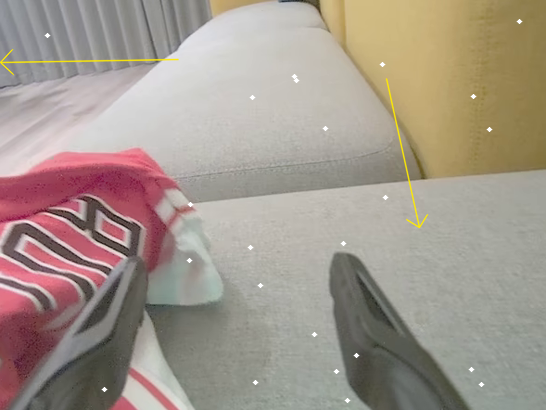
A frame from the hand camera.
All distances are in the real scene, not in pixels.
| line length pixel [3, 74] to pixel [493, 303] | 14 ft |
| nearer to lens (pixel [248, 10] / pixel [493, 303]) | pixel [493, 303] |
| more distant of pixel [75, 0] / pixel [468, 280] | pixel [75, 0] |
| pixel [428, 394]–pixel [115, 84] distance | 11 ft |
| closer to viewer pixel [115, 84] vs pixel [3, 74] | pixel [115, 84] |
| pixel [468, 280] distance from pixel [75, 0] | 13 ft |
